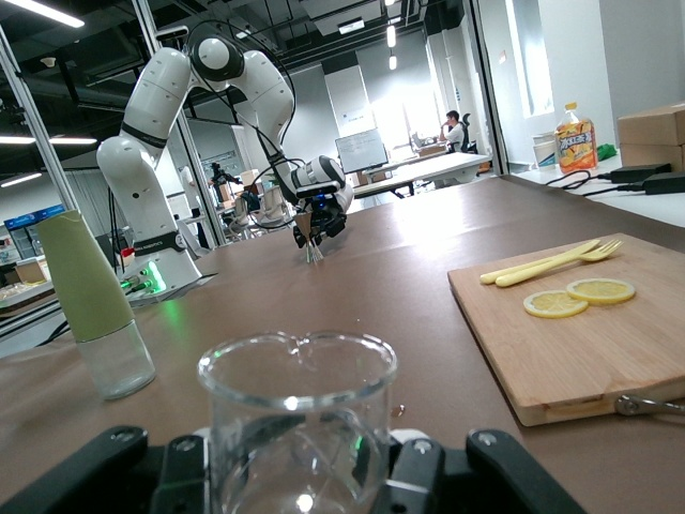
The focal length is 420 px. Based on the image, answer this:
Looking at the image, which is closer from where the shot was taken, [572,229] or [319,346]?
[319,346]

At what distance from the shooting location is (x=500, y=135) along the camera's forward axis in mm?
1479

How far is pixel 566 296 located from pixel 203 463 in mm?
397

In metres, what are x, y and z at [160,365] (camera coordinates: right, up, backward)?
(-0.263, -0.152, -0.586)

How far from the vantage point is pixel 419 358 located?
1.364ft

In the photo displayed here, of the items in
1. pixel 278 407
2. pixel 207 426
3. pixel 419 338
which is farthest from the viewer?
pixel 419 338

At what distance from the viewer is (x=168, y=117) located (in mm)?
1017

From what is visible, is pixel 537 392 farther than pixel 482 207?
No

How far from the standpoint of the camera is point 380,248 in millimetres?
915

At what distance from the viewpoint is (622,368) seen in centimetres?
28.7

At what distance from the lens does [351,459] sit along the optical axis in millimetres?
106

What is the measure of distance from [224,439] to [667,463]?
0.829 ft

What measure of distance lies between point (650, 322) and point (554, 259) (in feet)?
0.608

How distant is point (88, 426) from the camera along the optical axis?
1.509 ft

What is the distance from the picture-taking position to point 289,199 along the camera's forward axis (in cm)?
110.2

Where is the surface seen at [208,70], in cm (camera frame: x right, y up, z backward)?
(-32.4, 44.6, -97.2)

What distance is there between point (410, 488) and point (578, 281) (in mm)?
422
